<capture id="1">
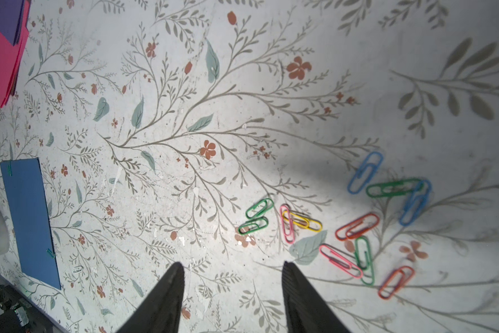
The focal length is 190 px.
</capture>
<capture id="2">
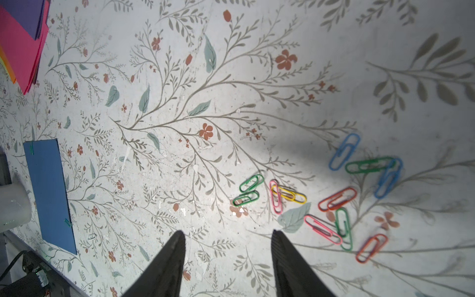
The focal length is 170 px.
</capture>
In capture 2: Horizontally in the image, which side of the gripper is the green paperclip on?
right

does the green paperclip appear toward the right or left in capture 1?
right

